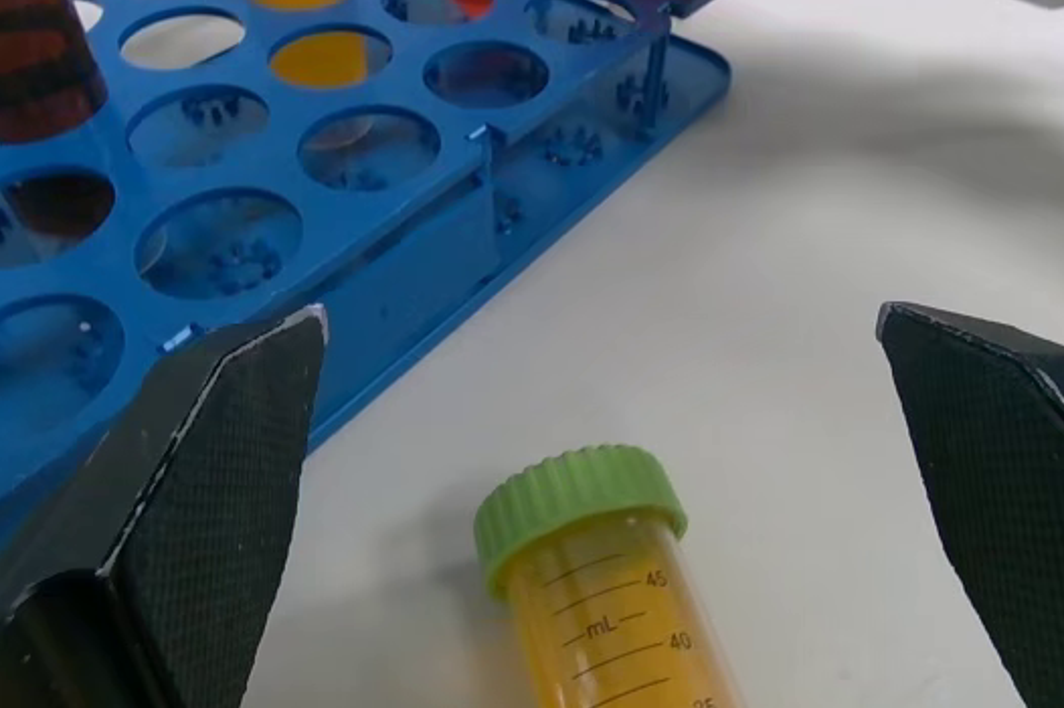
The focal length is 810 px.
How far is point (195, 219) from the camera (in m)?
0.166
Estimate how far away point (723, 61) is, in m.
0.267
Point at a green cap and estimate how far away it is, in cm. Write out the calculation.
Position in the image: (581, 500)
Opposite edges: (476, 543), (666, 479)
Span in the image = √((666 - 476)² + (543 - 479)²) = 200 px
Actual span ≈ 3.5 cm
Depth = focal length × actual span / span in the image = 810 × 3.5 / 200 = 14.2 cm
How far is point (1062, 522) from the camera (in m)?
0.067
